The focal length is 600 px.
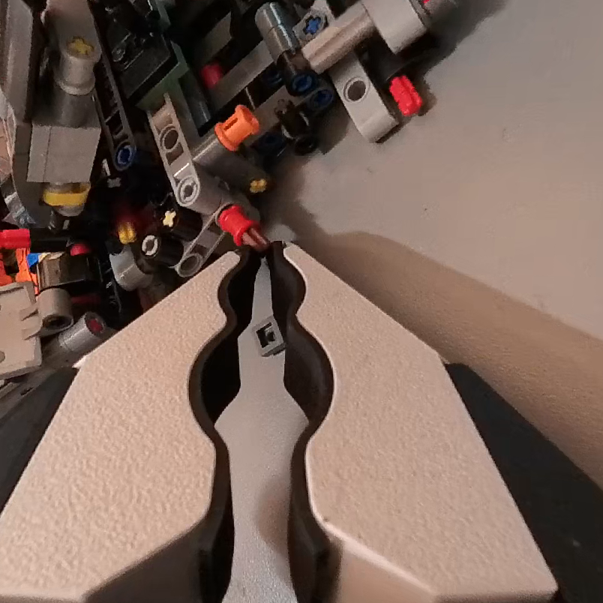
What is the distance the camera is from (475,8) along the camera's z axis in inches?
5.47

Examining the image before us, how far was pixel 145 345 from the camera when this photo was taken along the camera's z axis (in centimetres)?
9.8

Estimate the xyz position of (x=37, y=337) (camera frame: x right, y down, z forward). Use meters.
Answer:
(-0.064, 0.009, 0.141)

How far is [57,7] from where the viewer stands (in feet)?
0.397

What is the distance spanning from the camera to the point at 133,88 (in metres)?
0.146

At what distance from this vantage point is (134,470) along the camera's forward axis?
7.6cm

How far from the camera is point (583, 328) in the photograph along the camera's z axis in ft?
0.381

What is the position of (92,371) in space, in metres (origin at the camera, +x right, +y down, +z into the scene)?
(-0.033, 0.011, 0.092)

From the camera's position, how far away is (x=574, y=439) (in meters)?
0.114

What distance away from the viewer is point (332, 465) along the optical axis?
7.8 centimetres

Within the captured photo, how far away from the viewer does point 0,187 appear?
0.528ft
